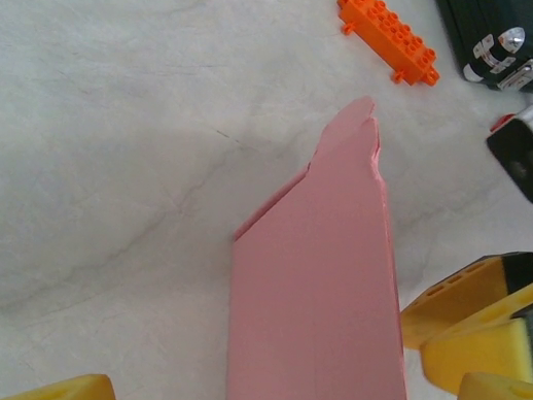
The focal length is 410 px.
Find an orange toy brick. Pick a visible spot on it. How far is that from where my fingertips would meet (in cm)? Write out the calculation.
Where the fingertips would meet: at (285, 396), depth ≈ 9.3 cm
Orange toy brick: at (364, 14), depth ≈ 36.2 cm
Forward = object depth - fingertip depth = 36.2 - 9.3 = 26.9 cm
Right of the fingertips ≈ 7.4 cm
Down from the fingertips ≈ -24.2 cm
Straight-line distance = √(forward² + right² + down²) = √(26.9² + 7.4² + (-24.2)²) = 36.9 cm
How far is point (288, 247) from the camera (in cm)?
18.3
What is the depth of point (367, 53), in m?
0.376
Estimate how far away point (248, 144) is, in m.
0.293
